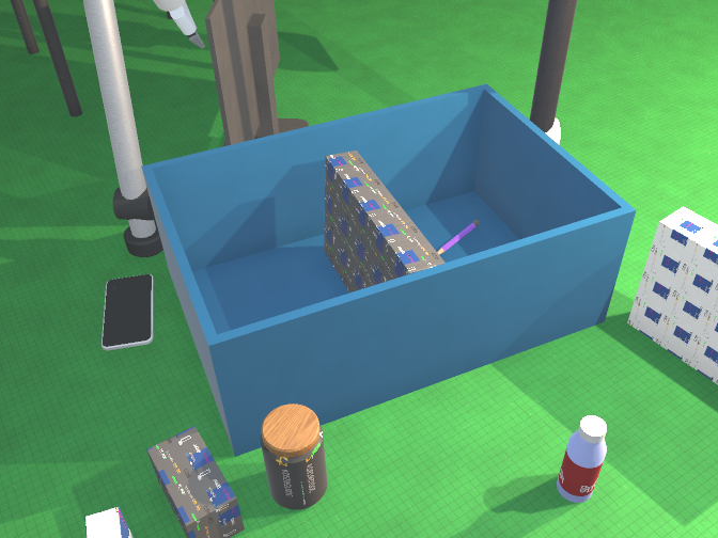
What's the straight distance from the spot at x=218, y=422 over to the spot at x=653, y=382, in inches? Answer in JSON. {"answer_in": 24.6}
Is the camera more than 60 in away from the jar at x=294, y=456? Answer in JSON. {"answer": false}
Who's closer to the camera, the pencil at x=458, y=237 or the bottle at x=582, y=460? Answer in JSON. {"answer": "bottle"}
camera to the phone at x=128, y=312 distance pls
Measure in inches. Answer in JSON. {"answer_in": 46.5}
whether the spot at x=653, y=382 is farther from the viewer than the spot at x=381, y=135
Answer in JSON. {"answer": false}
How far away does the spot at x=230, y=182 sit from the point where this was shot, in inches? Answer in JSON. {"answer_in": 46.4}
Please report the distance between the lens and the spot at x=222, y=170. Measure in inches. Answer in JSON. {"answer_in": 45.6}
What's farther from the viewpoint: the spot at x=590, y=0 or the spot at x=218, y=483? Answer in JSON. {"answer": "spot at x=590, y=0"}
